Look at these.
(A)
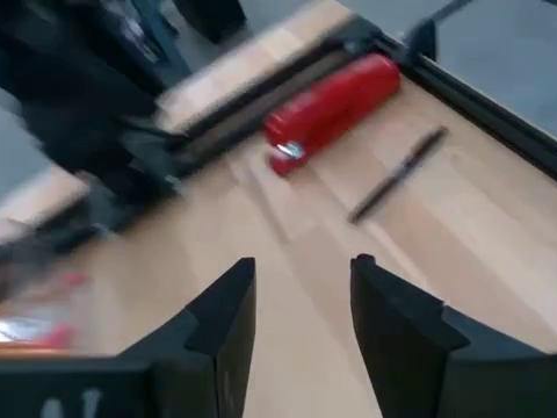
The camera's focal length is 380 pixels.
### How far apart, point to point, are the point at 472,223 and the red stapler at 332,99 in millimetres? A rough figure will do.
~193 millimetres

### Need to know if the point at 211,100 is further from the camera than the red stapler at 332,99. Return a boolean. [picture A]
True

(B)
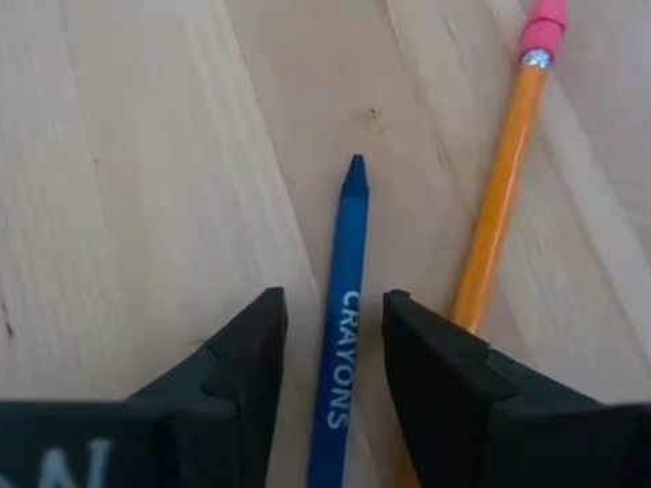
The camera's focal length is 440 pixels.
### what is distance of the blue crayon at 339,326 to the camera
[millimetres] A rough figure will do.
~107 millimetres

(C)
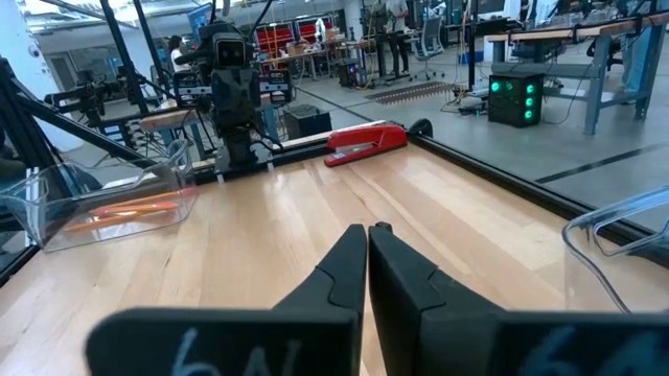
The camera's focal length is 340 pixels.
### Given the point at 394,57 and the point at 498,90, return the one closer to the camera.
The point at 498,90

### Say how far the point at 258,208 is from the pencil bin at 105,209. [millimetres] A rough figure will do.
~331 millimetres

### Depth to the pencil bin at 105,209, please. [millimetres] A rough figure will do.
~651 millimetres

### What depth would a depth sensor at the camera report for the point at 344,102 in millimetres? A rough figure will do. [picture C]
~5066 millimetres

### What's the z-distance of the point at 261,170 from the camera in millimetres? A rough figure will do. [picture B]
~115 millimetres

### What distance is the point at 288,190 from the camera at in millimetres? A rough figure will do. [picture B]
~115 millimetres

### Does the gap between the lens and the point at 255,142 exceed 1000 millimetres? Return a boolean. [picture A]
False

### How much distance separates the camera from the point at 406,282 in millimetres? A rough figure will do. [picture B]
~115 millimetres

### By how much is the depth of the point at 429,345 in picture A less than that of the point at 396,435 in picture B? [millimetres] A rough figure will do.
42 millimetres

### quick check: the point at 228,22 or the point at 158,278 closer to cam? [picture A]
The point at 158,278

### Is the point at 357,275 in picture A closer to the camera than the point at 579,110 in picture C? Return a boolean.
True

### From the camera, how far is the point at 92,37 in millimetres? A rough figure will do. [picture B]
~116 millimetres

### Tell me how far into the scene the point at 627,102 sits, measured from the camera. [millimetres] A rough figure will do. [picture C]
~3438 millimetres

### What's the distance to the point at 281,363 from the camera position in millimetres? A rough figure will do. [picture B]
~103 millimetres

